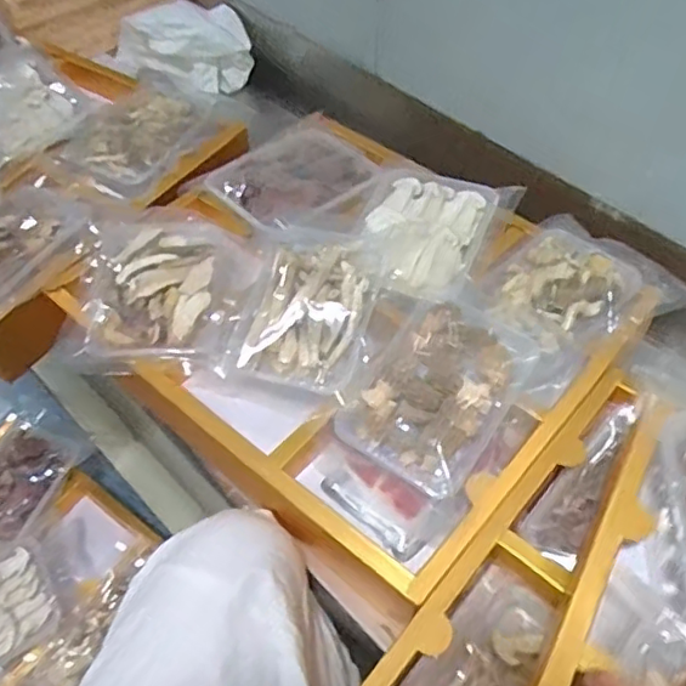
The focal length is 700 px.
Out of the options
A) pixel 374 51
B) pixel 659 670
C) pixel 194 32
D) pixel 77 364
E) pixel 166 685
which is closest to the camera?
pixel 659 670

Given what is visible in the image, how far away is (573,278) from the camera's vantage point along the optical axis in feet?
2.077

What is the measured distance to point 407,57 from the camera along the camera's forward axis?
80.7 centimetres

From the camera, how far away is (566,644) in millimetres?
394

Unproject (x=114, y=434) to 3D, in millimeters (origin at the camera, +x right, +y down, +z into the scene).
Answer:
(-334, 133, 1027)

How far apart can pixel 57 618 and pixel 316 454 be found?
0.438 metres

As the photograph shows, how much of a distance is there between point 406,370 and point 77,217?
0.378 meters

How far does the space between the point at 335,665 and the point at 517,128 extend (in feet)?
2.029

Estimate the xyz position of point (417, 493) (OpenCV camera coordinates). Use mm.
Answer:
(59, 119, 551)

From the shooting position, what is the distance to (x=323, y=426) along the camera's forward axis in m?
0.576

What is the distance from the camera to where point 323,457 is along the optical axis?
584 mm

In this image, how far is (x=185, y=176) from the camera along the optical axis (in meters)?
0.763

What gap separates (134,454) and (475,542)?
663 mm

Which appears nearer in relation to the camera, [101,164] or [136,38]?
[101,164]

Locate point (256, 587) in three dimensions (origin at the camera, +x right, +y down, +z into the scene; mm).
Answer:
(-60, 172, 493)

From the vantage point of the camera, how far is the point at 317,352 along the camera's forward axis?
582 millimetres

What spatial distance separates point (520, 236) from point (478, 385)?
21.9cm

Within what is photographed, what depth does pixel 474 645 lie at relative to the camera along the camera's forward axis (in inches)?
18.83

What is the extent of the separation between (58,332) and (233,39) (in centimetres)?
51.5

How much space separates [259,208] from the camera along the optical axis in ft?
2.276

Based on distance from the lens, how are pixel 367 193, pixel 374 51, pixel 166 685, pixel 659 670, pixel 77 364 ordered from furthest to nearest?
pixel 374 51 → pixel 367 193 → pixel 77 364 → pixel 166 685 → pixel 659 670

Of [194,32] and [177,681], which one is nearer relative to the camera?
[177,681]

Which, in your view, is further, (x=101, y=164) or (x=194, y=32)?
(x=194, y=32)
